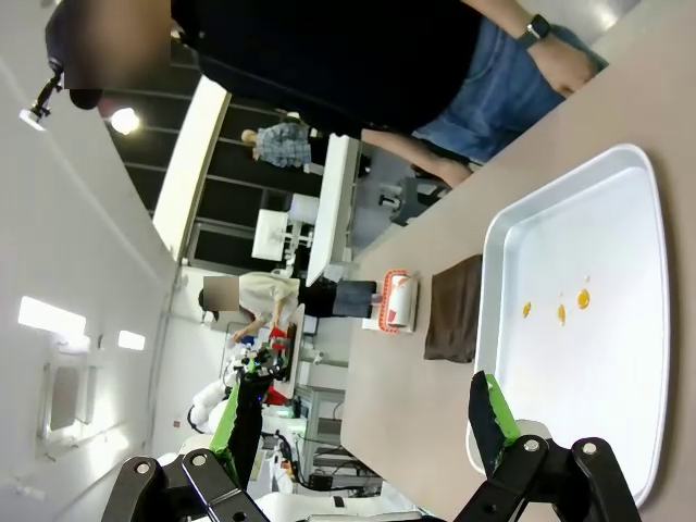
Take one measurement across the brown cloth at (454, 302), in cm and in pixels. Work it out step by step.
True size ≈ 16.5 cm
Opposite edges: (449, 360), (459, 263)
Size in the image = √((459 − 449)² + (360 − 263)²) = 98 px
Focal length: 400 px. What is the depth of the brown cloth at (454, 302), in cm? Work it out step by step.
Distance from the camera = focal length × true size / size in the image = 400 × 16.5 / 98 = 67.3 cm
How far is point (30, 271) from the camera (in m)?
1.89
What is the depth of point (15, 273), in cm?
172.3
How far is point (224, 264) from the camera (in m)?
5.60
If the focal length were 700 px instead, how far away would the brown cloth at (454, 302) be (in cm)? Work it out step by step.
Distance from the camera = focal length × true size / size in the image = 700 × 16.5 / 98 = 117.9 cm
